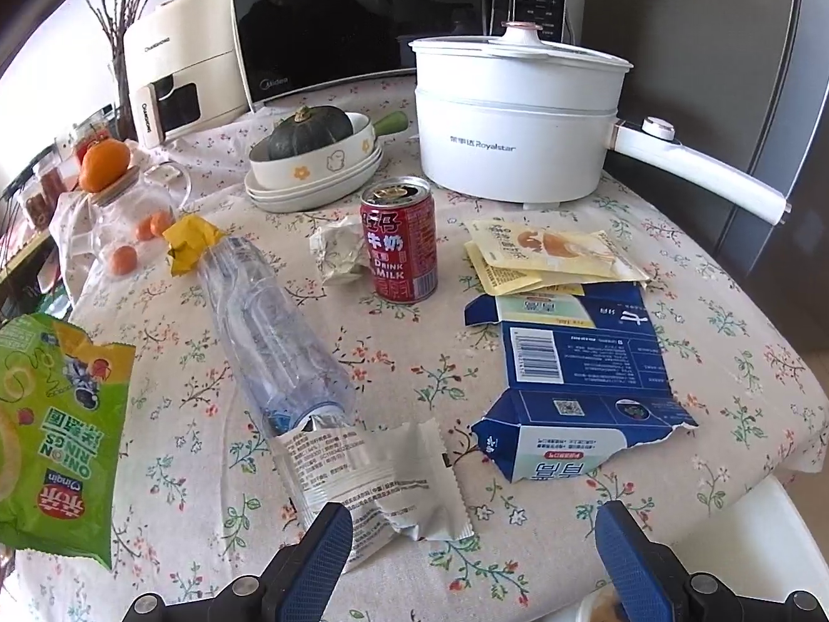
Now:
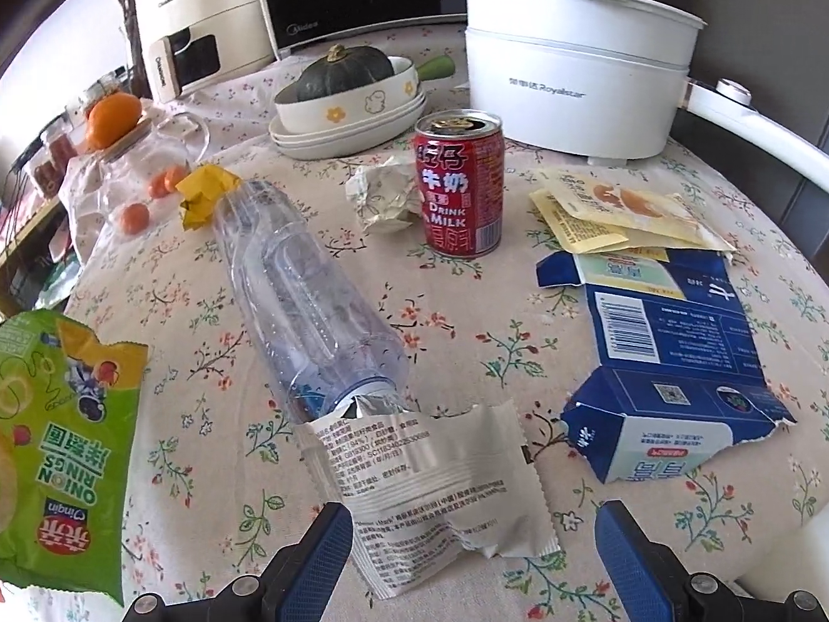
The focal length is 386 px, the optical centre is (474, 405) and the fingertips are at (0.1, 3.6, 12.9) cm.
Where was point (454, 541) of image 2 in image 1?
[386, 524]
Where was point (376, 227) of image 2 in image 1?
[333, 280]
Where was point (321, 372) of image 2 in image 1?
[287, 398]
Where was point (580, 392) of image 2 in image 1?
[491, 410]
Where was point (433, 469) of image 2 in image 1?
[366, 467]
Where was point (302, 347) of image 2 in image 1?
[273, 380]
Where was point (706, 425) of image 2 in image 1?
[598, 431]
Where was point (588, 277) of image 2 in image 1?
[505, 315]
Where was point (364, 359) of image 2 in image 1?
[320, 389]
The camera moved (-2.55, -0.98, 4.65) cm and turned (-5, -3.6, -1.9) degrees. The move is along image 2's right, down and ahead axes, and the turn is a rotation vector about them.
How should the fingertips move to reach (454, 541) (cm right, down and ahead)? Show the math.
Match in image 1: (386, 524)
Lens distortion: small
Without the rotation = (386, 524) rotated by (5, 3.6, 1.9) degrees = (410, 484)
Disparity in y = 484 − 541 = -57 px
Pixels from centre = 484 − 405 = 79 px
Depth = (focal length × move down − pixels from centre × move ahead) / disparity = (386 × (-0.98) − 79 × 4.65) / (-57) = (-378.28 − 367.35) / (-57) = -745.63 / (-57) = 13.1 cm
Right of the camera ≈ -0.7 cm
Down from the camera ≈ 4.8 cm
From the fingertips = (right, down, depth) − fingertips = (-0.7, 4.8, 13.1) − (0.1, 3.6, 12.9) = (-0.8, 1.2, 0.2) cm
Between the fingers? maybe
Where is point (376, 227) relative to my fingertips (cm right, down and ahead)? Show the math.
Match in image 1: (333, 280)
Lens distortion: too large to triangulate
Depth by eye ≈ 21.9 cm
Right of the camera ≈ -6.2 cm
Down from the camera ≈ -11.2 cm
From the fingertips = (right, down, depth) − fingertips = (-6.2, -11.2, 21.9) − (0.1, 3.6, 12.9) = (-6.3, -14.8, 9.0) cm
Between the fingers? no
